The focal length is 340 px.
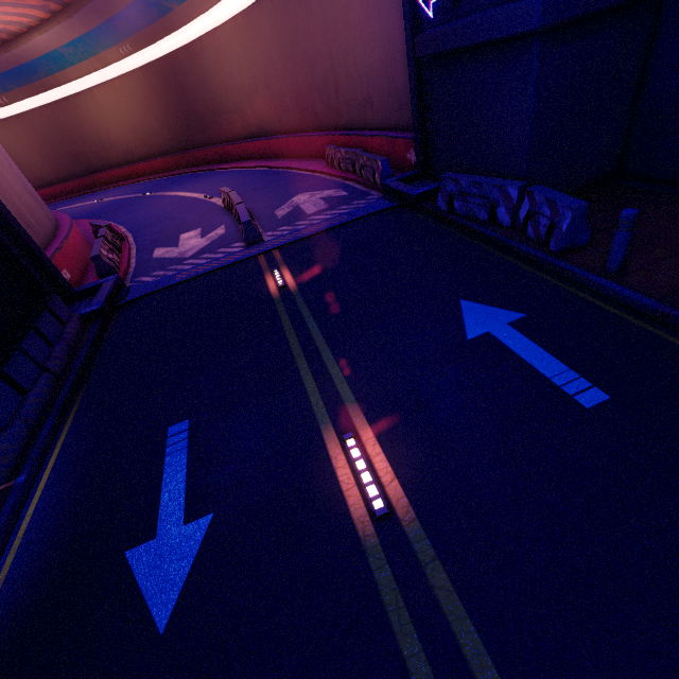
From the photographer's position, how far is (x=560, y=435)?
4074mm

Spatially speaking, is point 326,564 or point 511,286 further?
point 511,286

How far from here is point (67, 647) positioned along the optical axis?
3.56 m

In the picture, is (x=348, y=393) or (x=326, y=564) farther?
(x=348, y=393)

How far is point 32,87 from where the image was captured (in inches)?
1226

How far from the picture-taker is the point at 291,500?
13.9ft

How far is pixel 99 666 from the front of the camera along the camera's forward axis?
3.36m

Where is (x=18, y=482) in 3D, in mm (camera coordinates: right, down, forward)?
(-5011, 2228, 5301)

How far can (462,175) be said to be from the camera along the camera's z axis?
29.2 feet

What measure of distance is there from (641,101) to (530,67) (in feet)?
10.4

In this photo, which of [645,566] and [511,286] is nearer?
[645,566]

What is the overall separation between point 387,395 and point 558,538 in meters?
2.58

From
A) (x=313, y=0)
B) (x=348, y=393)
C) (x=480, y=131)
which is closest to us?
(x=348, y=393)

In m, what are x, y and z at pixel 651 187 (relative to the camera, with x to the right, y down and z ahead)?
(7.20, -3.51, 7.83)

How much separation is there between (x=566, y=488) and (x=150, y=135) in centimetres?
4008

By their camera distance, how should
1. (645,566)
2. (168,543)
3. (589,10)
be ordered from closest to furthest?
(645,566) → (168,543) → (589,10)

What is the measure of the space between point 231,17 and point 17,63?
23.0m

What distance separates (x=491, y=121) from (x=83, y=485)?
1113cm

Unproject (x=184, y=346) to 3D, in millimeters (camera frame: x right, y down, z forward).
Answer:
(-3496, 155, 7637)

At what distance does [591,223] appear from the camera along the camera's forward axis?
7.27 meters

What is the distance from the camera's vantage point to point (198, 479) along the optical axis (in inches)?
189

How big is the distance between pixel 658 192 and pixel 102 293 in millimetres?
14650

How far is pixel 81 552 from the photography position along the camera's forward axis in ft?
14.3
